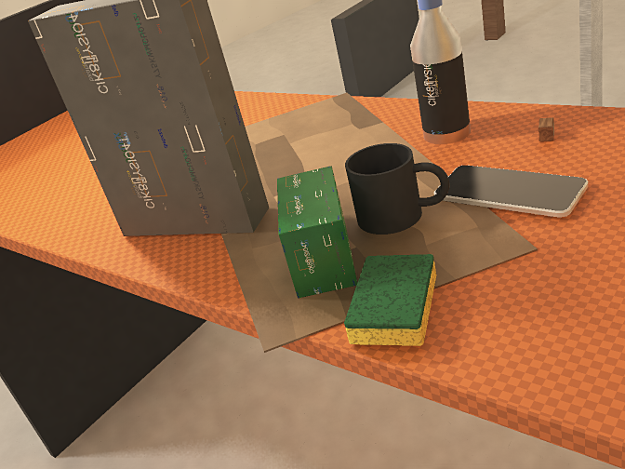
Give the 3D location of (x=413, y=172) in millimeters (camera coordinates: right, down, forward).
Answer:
(111, -68, 731)

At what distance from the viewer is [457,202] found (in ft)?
2.521

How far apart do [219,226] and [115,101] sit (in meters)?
0.194

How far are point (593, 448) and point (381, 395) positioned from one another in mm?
1081

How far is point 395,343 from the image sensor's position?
0.589 metres

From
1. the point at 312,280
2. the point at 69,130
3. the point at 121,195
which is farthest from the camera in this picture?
the point at 69,130

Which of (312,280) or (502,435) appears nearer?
(312,280)

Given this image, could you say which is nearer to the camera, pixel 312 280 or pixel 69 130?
pixel 312 280

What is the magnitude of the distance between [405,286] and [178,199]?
0.341 meters

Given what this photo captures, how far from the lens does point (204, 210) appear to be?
821 mm

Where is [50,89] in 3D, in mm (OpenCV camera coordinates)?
(-575, -317, 1433)

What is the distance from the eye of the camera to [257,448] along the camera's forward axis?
1486 millimetres

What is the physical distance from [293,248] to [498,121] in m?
0.432

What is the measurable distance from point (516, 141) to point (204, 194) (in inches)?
16.20

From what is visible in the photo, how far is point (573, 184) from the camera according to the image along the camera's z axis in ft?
2.405

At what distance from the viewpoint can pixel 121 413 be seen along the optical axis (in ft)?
5.511

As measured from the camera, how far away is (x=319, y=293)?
682mm

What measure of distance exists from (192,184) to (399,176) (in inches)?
10.08

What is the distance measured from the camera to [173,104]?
745 mm

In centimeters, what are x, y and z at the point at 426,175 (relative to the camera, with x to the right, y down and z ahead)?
(14.5, -7.5, 84.3)

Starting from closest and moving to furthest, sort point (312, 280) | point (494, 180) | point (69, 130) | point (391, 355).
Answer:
point (391, 355) → point (312, 280) → point (494, 180) → point (69, 130)

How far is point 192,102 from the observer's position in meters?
0.736

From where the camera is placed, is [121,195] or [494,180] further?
[121,195]
